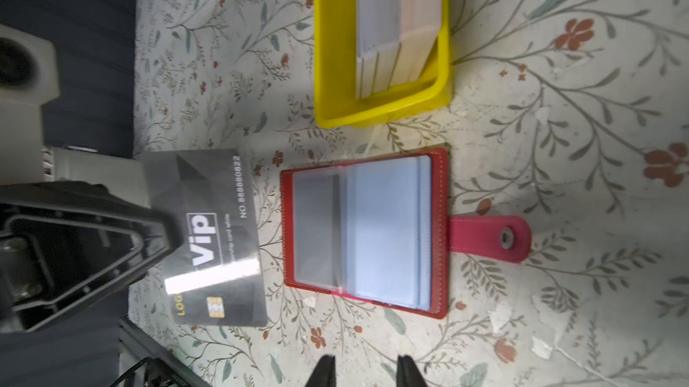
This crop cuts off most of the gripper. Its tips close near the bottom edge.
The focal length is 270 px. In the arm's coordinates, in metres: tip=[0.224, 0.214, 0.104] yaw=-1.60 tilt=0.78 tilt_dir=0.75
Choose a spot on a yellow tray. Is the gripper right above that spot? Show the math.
Yellow tray: at (420, 96)
Spot straight below the gripper: (453, 311)
Error right in the image ≈ -0.002 m
Error up in the image ≈ 0.116 m
Image right, in the arm's axes = (cos(yaw), sin(yaw)) = (cos(-1.60), sin(-1.60)) = (-0.029, -1.000)
Image up, in the arm's axes = (-sin(yaw), cos(yaw)) = (1.000, -0.029)
Move = error right × image right + error up × image up = -0.002 × (-0.029, -1.000) + 0.116 × (1.000, -0.029) = (0.116, -0.001) m
Target = tip + move = (0.224, 0.214) + (0.116, -0.001) = (0.340, 0.213) m
Distance to move = √(0.116² + (-0.001)²) = 0.116 m
Lined up (within 0.02 m)? 0.116 ≥ 0.02, so no
